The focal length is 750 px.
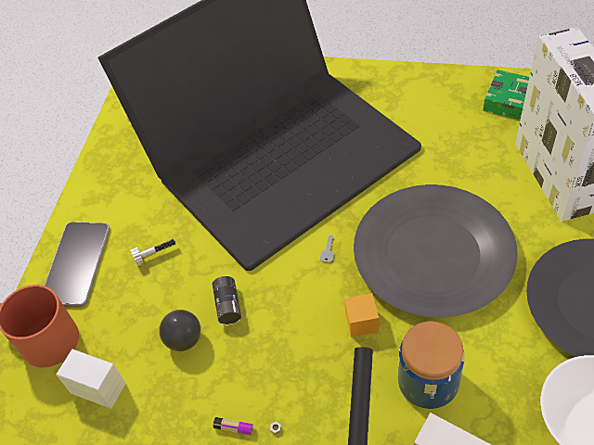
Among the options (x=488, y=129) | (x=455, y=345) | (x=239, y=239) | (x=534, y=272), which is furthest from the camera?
(x=488, y=129)

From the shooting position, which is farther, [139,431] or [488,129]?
[488,129]

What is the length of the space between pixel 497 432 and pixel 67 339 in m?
0.581

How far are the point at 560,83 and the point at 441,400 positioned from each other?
448 mm

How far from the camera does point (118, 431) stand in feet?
3.189

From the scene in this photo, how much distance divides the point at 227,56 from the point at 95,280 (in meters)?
0.411

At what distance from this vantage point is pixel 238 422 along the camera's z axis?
0.952 metres

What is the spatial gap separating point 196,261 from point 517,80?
61.3cm

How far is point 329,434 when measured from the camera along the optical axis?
94.6cm

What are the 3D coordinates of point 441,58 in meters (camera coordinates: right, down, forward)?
(0.499, -0.567, 2.590)

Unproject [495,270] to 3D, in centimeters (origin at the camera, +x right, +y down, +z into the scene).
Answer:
(27.9, 6.7, 105.4)

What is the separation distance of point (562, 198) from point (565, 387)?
28.4cm

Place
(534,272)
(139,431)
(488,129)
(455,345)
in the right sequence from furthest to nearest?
1. (488,129)
2. (534,272)
3. (139,431)
4. (455,345)

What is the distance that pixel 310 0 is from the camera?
2.846 meters

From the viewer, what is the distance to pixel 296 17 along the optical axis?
4.099 feet

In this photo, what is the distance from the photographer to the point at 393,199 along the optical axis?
3.735 feet

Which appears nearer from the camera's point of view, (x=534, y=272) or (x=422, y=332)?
(x=422, y=332)

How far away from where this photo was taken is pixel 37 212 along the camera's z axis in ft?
7.646

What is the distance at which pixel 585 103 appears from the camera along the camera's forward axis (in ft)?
3.118

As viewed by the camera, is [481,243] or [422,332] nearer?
[422,332]

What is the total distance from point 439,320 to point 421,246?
4.84 inches

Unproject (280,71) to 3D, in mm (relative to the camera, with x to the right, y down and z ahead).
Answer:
(-28, -256, 1270)

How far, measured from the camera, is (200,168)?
1.216m
